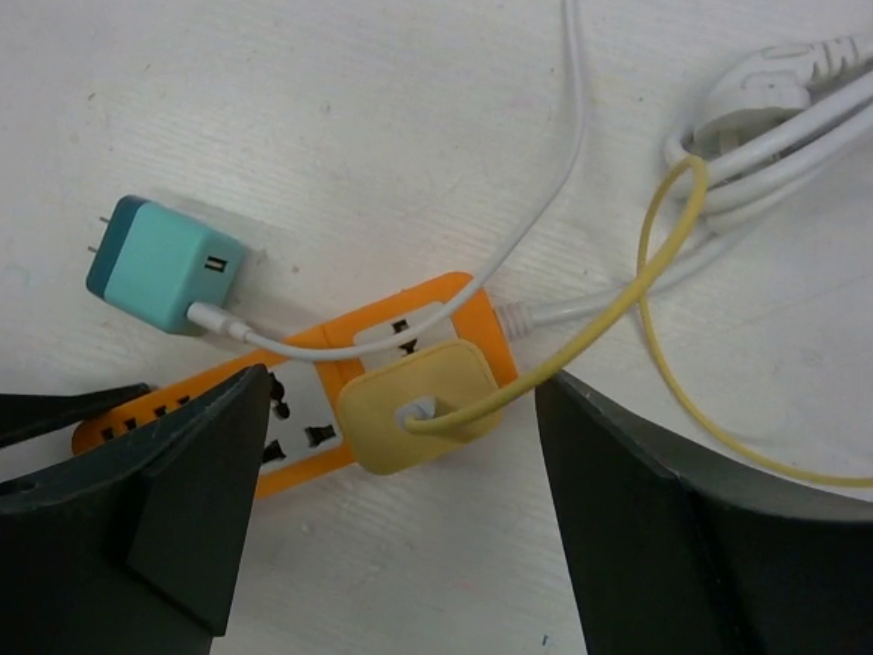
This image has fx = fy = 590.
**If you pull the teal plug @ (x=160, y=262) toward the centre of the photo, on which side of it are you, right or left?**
right

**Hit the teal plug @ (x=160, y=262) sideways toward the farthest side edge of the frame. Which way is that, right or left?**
right

